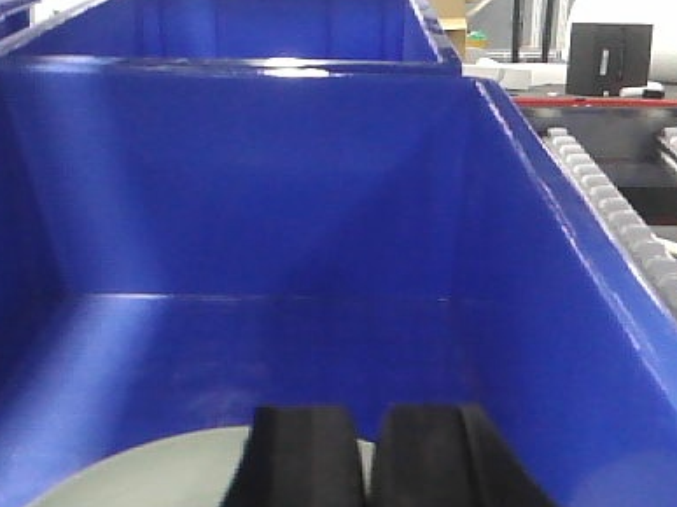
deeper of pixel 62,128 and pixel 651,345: pixel 62,128
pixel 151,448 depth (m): 0.401
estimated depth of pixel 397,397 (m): 0.507
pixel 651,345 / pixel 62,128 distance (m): 0.445
